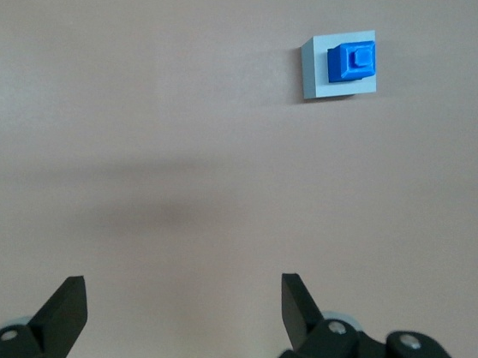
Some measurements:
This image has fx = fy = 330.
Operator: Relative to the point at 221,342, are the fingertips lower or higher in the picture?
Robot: higher
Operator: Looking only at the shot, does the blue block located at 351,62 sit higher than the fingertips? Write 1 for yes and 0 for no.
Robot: 1
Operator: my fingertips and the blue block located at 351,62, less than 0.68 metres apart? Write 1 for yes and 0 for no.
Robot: 1
